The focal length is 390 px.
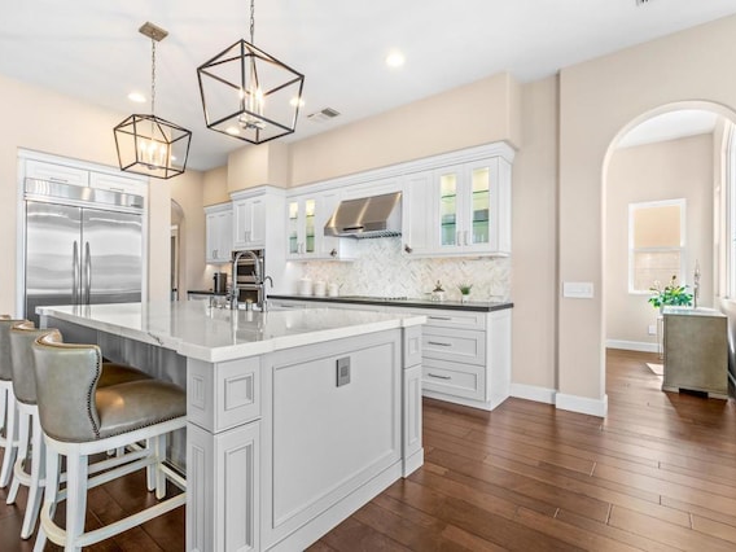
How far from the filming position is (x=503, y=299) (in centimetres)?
414

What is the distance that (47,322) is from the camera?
2.98 metres

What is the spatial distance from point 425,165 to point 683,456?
3342 mm

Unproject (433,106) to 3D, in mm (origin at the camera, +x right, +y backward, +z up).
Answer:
(712, -4279, 1842)

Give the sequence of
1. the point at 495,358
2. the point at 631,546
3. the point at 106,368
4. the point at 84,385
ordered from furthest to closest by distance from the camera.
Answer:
the point at 495,358 > the point at 106,368 > the point at 631,546 > the point at 84,385

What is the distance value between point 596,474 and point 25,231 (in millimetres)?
5480

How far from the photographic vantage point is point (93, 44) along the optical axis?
3.35 m

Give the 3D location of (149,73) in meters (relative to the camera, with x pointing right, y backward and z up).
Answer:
(-2.11, -3.81, 1.96)

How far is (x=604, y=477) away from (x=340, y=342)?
1.86 metres

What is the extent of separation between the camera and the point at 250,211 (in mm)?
5951

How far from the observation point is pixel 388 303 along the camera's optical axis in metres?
4.22

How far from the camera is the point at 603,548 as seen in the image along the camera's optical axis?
176cm

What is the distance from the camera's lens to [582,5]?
2.87 metres

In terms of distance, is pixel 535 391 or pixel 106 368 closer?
pixel 106 368

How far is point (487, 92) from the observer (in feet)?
12.7

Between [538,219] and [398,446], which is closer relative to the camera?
[398,446]

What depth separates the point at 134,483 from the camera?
2282 millimetres

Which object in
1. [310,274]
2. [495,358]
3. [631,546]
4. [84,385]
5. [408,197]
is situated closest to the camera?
[84,385]

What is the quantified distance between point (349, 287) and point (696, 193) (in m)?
5.28

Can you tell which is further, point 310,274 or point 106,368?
point 310,274

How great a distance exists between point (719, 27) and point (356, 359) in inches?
147

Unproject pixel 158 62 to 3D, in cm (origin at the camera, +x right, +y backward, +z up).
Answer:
(-192, -361, 196)

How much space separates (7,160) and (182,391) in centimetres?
386
